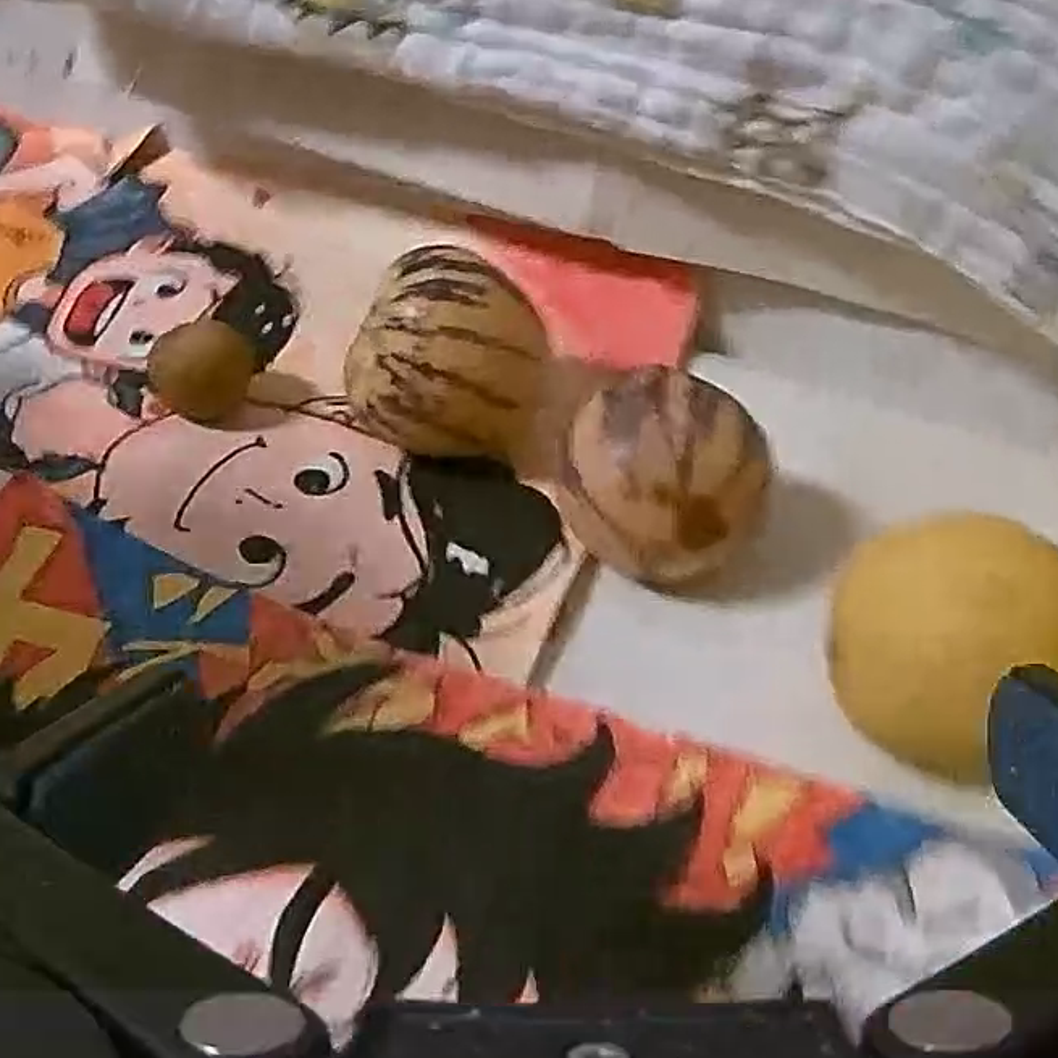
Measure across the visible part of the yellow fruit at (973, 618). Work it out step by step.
Real size ~ 5.6 cm
Edges: (853, 721), (1057, 547)
Size in the image = sqrt((1057 - 853)**2 + (721 - 547)**2) = 268 px
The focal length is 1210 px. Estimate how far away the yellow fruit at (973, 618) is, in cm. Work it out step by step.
Depth = focal length * real size / size in the image = 1210 * 5.6 / 268 = 25.3 cm
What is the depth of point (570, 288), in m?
0.37
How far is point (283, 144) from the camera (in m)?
0.38
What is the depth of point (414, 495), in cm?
30.5
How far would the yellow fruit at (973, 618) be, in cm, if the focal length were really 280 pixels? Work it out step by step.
Depth = focal length * real size / size in the image = 280 * 5.6 / 268 = 5.9 cm
